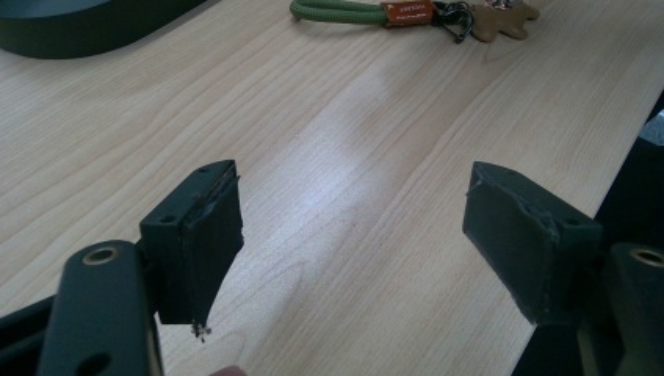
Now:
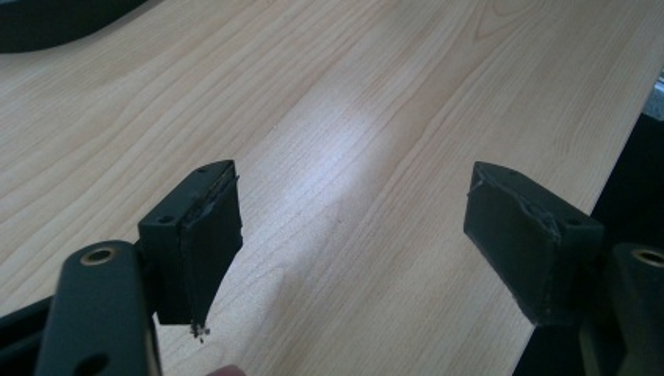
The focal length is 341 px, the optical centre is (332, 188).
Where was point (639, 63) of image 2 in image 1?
[636, 90]
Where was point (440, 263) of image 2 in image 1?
[447, 268]
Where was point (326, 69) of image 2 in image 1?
[345, 85]
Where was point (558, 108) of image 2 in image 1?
[560, 129]
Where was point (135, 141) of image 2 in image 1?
[167, 144]
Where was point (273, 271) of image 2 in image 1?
[292, 268]
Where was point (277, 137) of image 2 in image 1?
[299, 145]
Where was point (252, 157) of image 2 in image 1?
[275, 163]
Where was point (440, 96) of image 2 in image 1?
[450, 113]
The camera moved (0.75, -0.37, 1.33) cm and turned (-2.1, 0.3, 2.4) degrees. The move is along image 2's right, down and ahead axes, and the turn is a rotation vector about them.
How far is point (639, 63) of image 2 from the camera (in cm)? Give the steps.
Same point in image 1: (636, 90)
Lens distortion: small
Corrected for the turn = (636, 90) rotated by (2.1, -0.3, -2.4) degrees = (632, 64)
Parallax in x = 632 − 639 = -7 px, too small to triangulate
Depth by eye ≈ 20.7 cm
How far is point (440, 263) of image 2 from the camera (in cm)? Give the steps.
Same point in image 1: (447, 268)
Lens distortion: small
Corrected for the turn = (447, 268) rotated by (2.1, -0.3, -2.4) degrees = (447, 250)
Parallax in y = 250 − 263 = -13 px
Pixels from centre = 250 − 188 = 62 px
Depth = (focal length × move down − pixels from centre × move ahead) ÷ parallax = (341 × (-0.37) − 62 × 1.33) ÷ (-13) = (-126.17 − 82.46) ÷ (-13) = -208.63 ÷ (-13) = 16.0 cm
